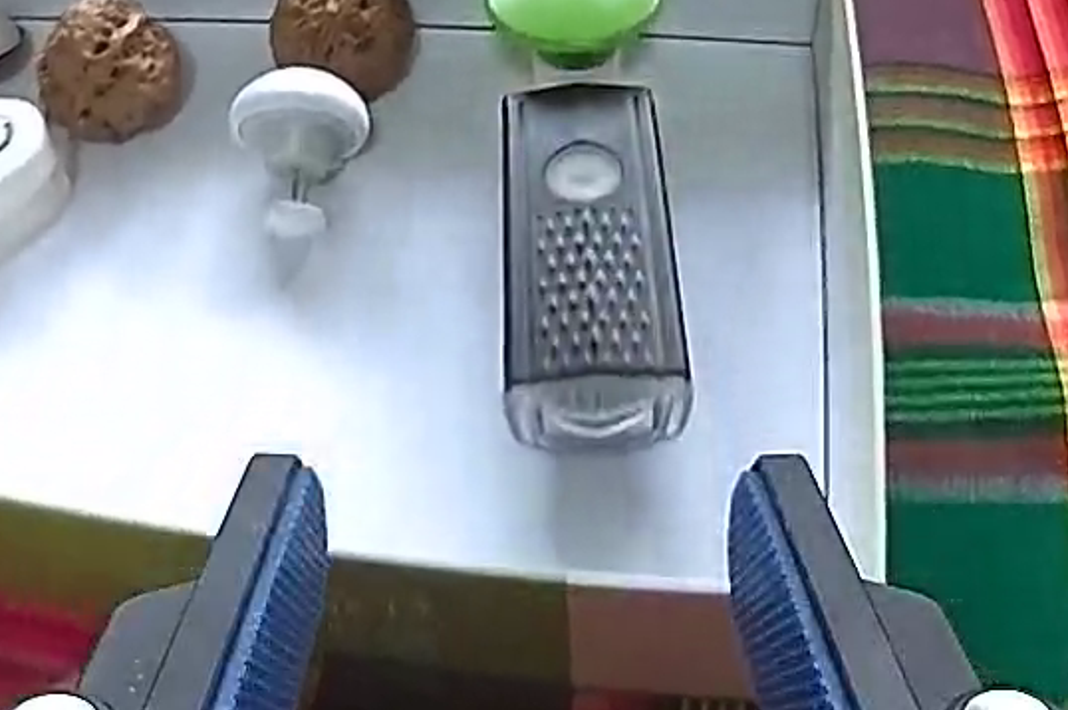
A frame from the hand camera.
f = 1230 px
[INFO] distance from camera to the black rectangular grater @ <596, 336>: 7 inches.
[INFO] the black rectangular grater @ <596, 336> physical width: 1 inch.
